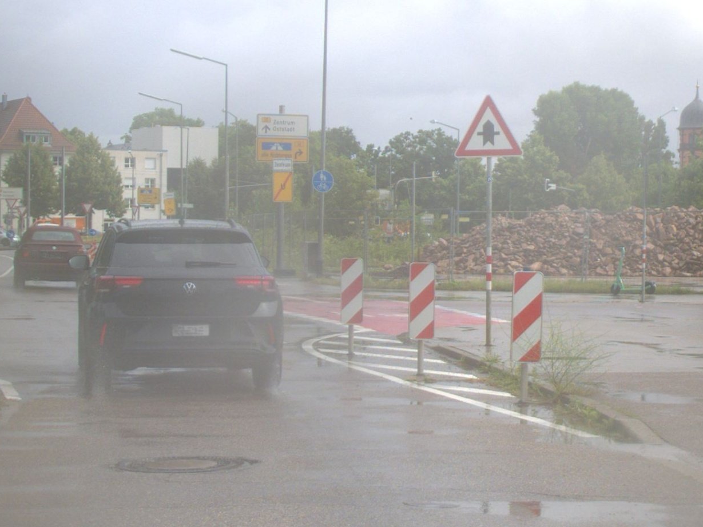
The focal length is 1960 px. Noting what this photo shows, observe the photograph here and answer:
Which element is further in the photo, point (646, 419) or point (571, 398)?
point (571, 398)

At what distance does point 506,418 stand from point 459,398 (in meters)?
3.10

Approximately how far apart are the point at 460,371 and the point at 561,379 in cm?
103

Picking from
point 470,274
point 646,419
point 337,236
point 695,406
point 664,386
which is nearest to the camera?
point 646,419

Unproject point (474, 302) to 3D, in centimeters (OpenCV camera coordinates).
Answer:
(121, 39, 1939)

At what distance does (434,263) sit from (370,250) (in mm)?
650

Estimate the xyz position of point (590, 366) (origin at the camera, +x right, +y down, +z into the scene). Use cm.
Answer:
(233, 100, 1916)

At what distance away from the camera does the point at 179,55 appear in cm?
5939

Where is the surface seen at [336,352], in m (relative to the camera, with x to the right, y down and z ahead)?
(-0.18, 1.02, 22.57)

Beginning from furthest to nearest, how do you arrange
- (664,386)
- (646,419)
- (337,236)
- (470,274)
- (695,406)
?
(337,236) > (470,274) > (664,386) > (695,406) > (646,419)

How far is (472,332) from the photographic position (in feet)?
63.6

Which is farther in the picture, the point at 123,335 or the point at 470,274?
the point at 470,274

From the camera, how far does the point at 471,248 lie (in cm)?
1936

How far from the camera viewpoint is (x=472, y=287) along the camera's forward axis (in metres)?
19.4

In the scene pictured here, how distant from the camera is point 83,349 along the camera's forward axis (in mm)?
16517

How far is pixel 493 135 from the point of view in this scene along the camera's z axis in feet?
76.2

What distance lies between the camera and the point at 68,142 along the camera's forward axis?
16593 millimetres

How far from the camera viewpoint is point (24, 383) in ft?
60.5

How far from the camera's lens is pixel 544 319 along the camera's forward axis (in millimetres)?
16309

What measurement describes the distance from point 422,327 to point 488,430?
3.10 meters

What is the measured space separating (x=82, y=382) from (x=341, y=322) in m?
6.33

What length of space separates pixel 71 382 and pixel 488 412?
4660 millimetres
